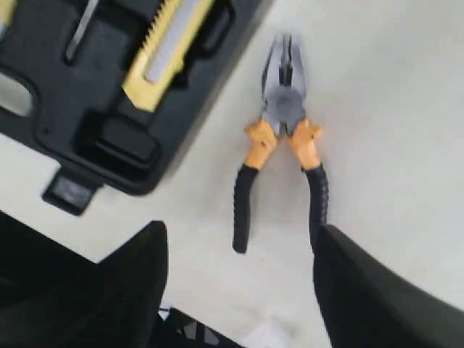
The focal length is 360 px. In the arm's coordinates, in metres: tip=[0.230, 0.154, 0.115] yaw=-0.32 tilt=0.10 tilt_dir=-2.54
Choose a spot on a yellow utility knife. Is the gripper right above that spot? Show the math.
Yellow utility knife: at (179, 18)
Where the gripper would land: (244, 130)
Offset right in the picture ≈ -0.038 m
Offset up in the picture ≈ 0.067 m
Picture right, in the arm's axes = (cos(yaw), sin(yaw)) = (cos(-0.32), sin(-0.32)) = (0.949, -0.315)
Picture up, in the arm's axes = (-sin(yaw), cos(yaw)) = (0.315, 0.949)
Move = offset right * picture right + offset up * picture up = -0.038 * (0.949, -0.315) + 0.067 * (0.315, 0.949) = (-0.015, 0.076) m
Goal = tip + move = (0.230, 0.154) + (-0.015, 0.076) = (0.215, 0.230) m
Distance to move = sqrt((-0.015)^2 + 0.076^2) = 0.077 m
Lined up (within 0.02 m)? 0.077 >= 0.02, so no
